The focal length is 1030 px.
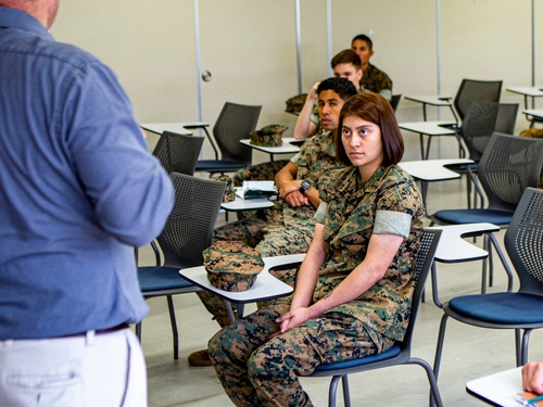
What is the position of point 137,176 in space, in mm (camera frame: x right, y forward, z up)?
(-214, 1677, 44)

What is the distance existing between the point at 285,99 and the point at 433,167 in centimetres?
377

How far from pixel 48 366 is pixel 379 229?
1.77 metres

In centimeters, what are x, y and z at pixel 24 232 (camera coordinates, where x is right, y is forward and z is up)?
(-40, 172, -5)

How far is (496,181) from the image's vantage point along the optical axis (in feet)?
18.2

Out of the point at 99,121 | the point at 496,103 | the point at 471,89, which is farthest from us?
the point at 471,89

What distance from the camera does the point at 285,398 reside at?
3178mm

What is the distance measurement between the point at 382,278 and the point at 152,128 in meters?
4.57

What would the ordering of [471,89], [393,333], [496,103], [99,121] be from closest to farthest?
1. [99,121]
2. [393,333]
3. [496,103]
4. [471,89]

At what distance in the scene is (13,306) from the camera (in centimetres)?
173

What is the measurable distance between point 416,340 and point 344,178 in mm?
1641

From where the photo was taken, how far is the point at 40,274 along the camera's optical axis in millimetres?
1727

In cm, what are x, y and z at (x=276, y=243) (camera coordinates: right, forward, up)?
(2, 468, -18)

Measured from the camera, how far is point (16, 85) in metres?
1.70

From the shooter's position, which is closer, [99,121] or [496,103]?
[99,121]

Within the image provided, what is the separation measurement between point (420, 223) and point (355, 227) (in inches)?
8.6

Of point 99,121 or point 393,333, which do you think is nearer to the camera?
point 99,121

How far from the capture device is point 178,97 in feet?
29.2

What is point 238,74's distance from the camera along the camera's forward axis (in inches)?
362

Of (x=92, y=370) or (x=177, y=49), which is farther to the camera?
(x=177, y=49)

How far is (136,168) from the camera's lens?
1683mm

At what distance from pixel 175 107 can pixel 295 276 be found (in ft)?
16.6

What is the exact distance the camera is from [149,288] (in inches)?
163
